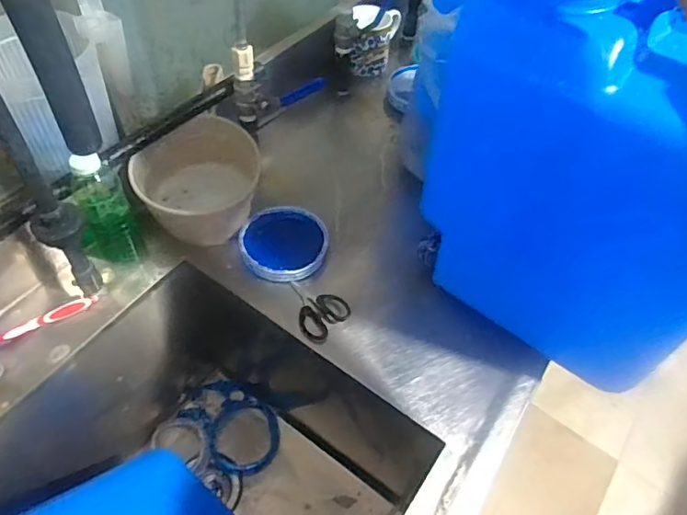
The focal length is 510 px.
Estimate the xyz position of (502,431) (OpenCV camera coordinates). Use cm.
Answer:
(18.6, 20.4, 59.8)

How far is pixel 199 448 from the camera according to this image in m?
0.905

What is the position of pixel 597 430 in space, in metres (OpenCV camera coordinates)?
(0.739, 0.505, 1.488)

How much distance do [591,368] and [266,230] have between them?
459mm

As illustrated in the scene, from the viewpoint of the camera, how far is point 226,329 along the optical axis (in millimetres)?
993

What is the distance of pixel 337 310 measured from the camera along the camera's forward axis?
0.683 meters

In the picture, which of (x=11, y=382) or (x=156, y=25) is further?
(x=156, y=25)

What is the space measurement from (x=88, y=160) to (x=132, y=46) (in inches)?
9.60

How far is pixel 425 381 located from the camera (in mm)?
647

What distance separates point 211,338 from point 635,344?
72.2cm

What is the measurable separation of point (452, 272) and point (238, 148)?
1.166ft

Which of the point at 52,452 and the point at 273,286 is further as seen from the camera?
the point at 52,452

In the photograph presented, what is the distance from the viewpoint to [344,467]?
0.920m

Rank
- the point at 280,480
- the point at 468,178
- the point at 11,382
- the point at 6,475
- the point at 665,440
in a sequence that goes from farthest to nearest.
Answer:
the point at 665,440, the point at 280,480, the point at 6,475, the point at 11,382, the point at 468,178

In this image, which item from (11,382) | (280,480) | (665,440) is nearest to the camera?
(11,382)

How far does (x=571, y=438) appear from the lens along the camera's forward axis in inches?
58.97

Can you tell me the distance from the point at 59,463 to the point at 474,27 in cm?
82.5

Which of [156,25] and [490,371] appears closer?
[490,371]

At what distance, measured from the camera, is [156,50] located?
0.778 meters

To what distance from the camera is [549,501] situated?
4.602ft

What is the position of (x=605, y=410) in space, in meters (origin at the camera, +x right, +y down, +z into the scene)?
(0.772, 0.451, 1.506)

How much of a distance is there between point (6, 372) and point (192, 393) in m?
0.383

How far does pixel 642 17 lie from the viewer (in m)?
0.410
